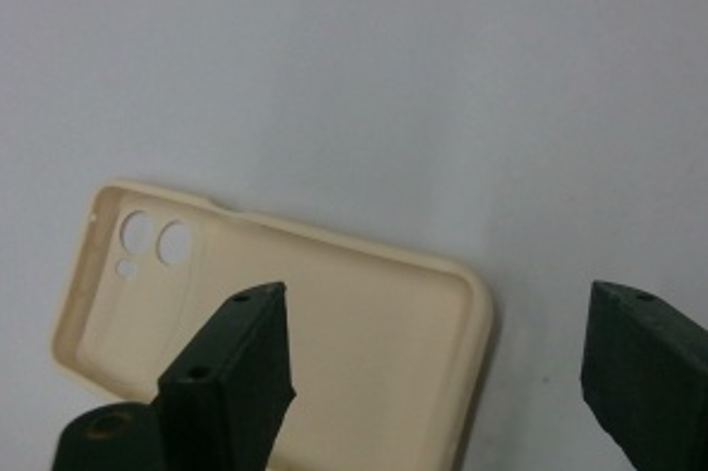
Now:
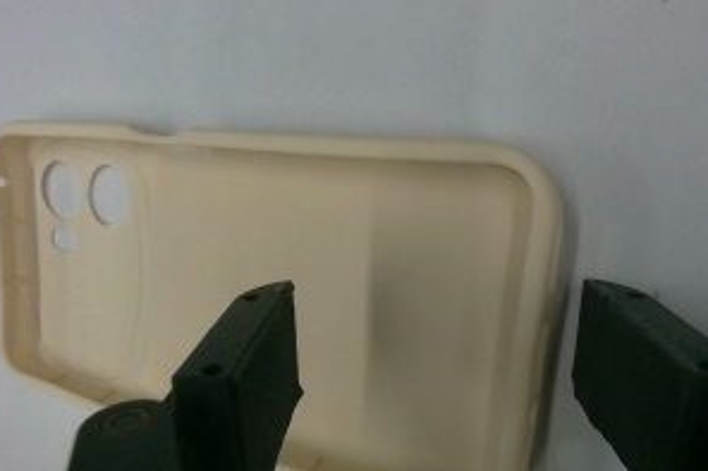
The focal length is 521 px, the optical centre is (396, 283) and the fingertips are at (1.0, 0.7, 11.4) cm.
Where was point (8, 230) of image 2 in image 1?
[85, 254]
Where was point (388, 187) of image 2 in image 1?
[381, 278]
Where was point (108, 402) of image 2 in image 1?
[113, 401]
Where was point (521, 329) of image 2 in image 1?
[452, 390]
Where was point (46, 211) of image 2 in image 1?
[118, 245]
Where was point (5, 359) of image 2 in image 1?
[51, 352]
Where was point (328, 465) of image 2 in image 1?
out of view
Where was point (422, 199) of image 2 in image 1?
[402, 289]
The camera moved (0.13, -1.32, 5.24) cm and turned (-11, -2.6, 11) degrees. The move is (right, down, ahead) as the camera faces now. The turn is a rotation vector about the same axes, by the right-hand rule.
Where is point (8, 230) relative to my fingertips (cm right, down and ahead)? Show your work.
Match in image 1: (85, 254)
Lens distortion: small
Without the rotation = (85, 254) rotated by (11, 2.6, -11) degrees = (102, 212)
Parallax in x = 102 − 8 = 94 px
Pixels from centre = 102 − 396 = -294 px
Depth = (focal length × move right − pixels from centre × move ahead) ÷ parallax = (521 × 0.13 − (-294) × 5.24) ÷ 94 = (67.73 − (-1540.56)) ÷ 94 = 1608.29 ÷ 94 = 17.1 cm
Right of the camera ≈ -12.9 cm
Down from the camera ≈ -1.7 cm
Offset = (right, down, depth) − fingertips = (-12.9, -1.7, 17.1) − (1.0, 0.7, 11.4) = (-13.9, -2.4, 5.7) cm
Is that point where the fingertips would close? no
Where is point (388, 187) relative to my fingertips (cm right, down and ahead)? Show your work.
Match in image 1: (381, 278)
Lens distortion: small, but there's too little parallax to triangulate reliably
Depth by eye ≈ 12.2 cm
Right of the camera = (x − centre x) × depth ÷ focal length = (388 − 396) × 12.2 ÷ 521 = -0.2 cm
Down from the camera = (y − centre y) × depth ÷ focal length = (187 − 283) × 12.2 ÷ 521 = -2.2 cm
Offset = (right, down, depth) − fingertips = (-0.2, -2.2, 12.2) − (1.0, 0.7, 11.4) = (-1.2, -2.9, 0.8) cm
Is that point where the fingertips would close? no
